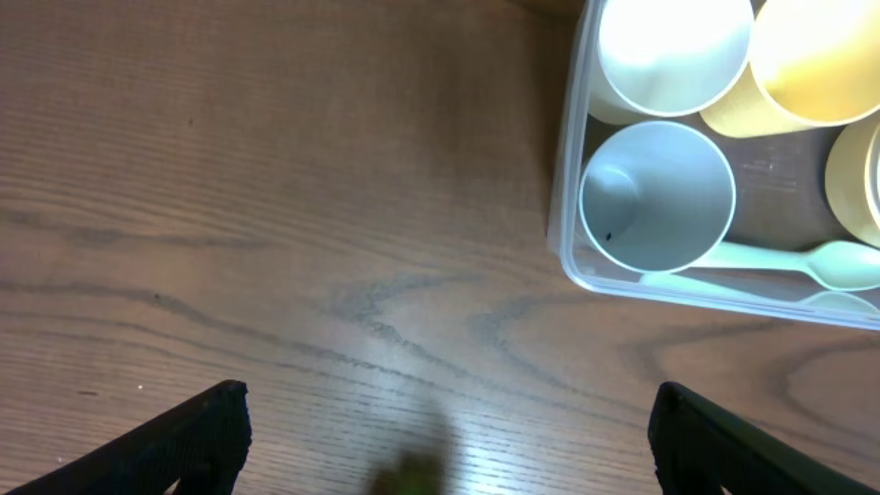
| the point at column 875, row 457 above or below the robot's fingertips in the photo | below |
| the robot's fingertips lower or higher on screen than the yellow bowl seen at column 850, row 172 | lower |
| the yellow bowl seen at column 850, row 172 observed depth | 27.0 cm |
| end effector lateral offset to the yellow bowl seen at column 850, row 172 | 25.0 cm right |
